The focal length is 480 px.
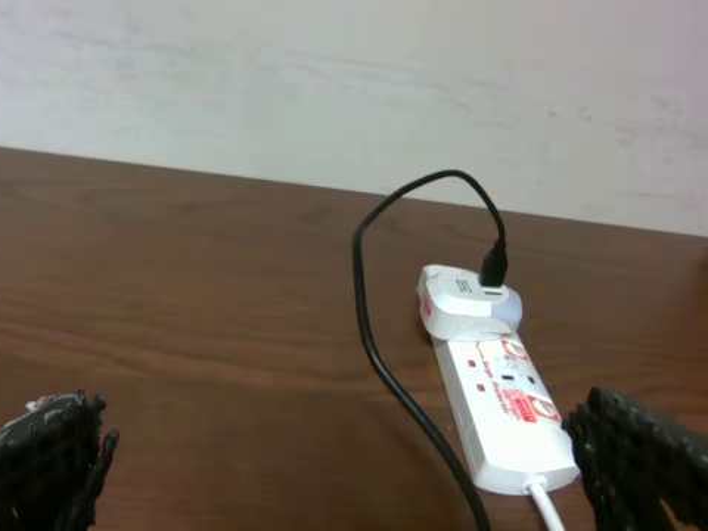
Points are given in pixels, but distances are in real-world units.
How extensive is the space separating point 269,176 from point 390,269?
0.230 metres

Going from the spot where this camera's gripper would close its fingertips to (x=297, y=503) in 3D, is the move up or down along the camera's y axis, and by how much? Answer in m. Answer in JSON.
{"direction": "down", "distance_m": 0.090}

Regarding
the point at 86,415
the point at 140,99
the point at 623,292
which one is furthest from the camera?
the point at 140,99

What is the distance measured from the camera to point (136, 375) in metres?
0.304

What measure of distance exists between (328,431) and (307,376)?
0.153 ft

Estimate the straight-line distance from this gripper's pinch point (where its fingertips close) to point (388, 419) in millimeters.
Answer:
223

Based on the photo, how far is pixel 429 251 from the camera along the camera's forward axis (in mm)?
505

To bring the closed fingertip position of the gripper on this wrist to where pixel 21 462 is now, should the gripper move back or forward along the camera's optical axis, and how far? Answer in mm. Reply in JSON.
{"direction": "back", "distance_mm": 24}

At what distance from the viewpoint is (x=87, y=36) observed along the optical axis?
509 millimetres

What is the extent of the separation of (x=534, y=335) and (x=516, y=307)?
0.252 ft

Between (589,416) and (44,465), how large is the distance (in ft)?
0.309

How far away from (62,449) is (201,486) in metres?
0.189

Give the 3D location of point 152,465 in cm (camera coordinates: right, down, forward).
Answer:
(-10.9, 10.8, 25.3)

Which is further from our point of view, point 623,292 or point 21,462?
point 623,292

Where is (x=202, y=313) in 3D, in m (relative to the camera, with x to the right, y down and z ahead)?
(-0.118, 0.037, 0.366)

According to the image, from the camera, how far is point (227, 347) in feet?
1.111

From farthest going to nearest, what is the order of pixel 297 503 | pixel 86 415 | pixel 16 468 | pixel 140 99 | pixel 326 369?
pixel 140 99
pixel 326 369
pixel 297 503
pixel 86 415
pixel 16 468

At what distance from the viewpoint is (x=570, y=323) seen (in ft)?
1.439

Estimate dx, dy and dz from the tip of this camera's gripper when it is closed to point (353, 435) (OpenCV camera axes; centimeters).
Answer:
(0.5, 6.9, 19.6)

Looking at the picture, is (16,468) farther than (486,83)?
No

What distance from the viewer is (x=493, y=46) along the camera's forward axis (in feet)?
1.743

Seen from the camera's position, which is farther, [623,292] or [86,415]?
[623,292]

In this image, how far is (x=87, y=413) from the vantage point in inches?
3.56

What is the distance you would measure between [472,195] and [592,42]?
0.209m

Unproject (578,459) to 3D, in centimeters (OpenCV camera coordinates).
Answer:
(4.1, 3.5, 9.0)

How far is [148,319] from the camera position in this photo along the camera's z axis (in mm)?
350

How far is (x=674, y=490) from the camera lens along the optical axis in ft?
0.226
